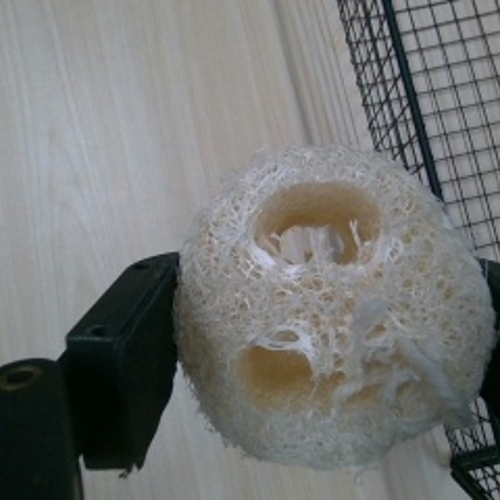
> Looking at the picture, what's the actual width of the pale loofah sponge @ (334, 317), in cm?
5.1 centimeters
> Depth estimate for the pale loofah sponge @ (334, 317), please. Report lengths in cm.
7.0 centimeters
